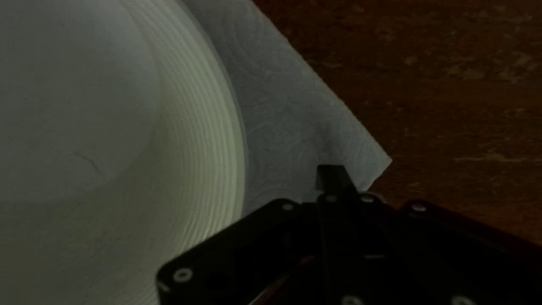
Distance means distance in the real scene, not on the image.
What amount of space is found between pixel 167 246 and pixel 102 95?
83 mm

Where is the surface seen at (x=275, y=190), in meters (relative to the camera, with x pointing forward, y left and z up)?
(0.174, -0.001, -0.021)

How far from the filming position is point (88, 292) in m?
0.161

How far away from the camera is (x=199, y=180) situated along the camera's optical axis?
0.156 meters

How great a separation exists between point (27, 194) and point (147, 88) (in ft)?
0.265

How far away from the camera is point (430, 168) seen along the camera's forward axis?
0.190 m

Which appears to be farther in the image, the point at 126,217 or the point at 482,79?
the point at 482,79

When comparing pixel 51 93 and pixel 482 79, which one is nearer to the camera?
pixel 51 93

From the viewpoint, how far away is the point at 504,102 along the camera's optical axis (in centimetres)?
19.1

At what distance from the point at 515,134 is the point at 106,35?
24.1 centimetres

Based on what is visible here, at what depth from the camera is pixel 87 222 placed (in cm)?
16.3

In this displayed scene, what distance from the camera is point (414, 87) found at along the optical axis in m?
0.181

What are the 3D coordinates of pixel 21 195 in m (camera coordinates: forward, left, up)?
(0.157, 0.127, -0.021)

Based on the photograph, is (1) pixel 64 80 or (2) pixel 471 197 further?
(2) pixel 471 197

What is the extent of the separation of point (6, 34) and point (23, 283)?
123 millimetres

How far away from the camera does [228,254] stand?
9.3 centimetres

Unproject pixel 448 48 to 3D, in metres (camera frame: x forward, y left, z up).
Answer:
(0.181, -0.102, 0.061)

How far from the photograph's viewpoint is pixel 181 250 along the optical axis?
160mm

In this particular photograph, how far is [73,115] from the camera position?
0.156 meters

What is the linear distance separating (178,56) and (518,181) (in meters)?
0.218

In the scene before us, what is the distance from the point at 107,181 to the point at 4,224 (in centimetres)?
5.4
